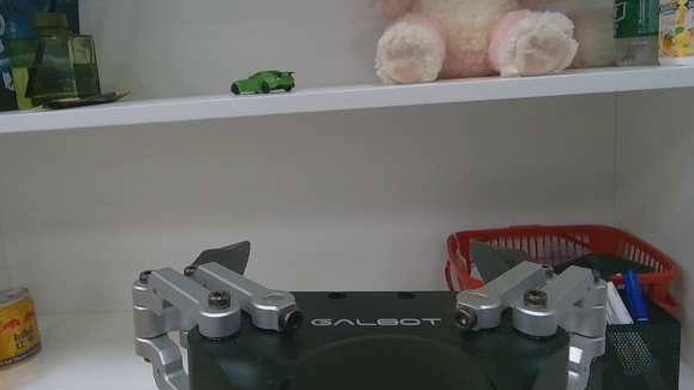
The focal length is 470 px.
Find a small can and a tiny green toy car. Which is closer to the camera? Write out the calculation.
Small can: at (11, 312), depth: about 62.9 cm
Tiny green toy car: at (261, 82), depth: about 51.7 cm
Comparison: 51.7 < 62.9
Answer: tiny green toy car
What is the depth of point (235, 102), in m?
0.461
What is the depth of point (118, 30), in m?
0.701
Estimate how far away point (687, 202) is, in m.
0.526
